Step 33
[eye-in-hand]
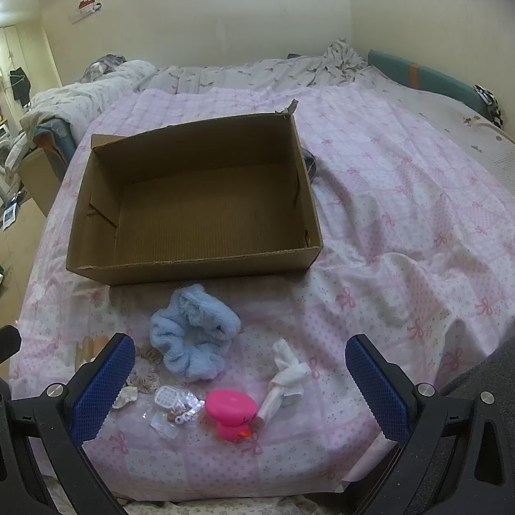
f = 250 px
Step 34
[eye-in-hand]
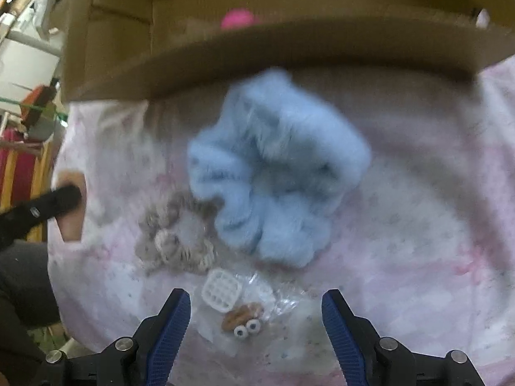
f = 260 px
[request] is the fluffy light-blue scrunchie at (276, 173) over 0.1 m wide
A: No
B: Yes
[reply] A
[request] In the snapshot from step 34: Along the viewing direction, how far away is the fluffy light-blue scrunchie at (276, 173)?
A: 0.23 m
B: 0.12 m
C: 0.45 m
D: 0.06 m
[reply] B
